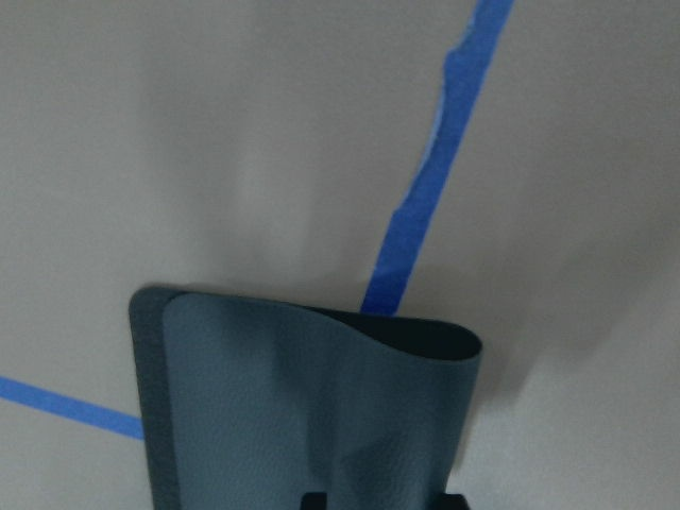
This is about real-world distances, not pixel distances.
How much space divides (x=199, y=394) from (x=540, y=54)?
13.6 centimetres

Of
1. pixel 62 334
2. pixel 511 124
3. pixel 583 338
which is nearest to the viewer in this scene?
pixel 511 124

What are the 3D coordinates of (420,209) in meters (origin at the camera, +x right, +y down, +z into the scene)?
(0.021, -0.012, 0.130)

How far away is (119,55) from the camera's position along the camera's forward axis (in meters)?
0.123

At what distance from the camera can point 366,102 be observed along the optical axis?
0.396 feet

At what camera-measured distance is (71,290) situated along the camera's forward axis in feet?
0.509

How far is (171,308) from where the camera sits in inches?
5.92

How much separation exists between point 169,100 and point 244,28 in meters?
0.027

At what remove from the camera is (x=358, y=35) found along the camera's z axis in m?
0.115

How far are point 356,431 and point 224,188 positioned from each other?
78mm

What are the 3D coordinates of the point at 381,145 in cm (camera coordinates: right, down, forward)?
(1.1, -2.7, 12.5)

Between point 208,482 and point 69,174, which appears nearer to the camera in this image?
point 69,174

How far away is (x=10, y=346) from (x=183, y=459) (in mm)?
71

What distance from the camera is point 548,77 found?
0.372ft

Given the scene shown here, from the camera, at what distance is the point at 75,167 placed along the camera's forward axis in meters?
0.137

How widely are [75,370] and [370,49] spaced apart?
0.142m

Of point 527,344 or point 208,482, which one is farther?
point 208,482

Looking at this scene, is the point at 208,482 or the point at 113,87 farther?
the point at 208,482

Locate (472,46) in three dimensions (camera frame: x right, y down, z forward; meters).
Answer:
(0.030, -0.048, 0.113)

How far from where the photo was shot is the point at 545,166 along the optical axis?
0.400 ft

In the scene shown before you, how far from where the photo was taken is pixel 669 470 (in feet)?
0.510

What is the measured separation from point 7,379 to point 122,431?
0.044 metres

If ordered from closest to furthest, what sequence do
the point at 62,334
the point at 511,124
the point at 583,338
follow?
the point at 511,124 < the point at 583,338 < the point at 62,334
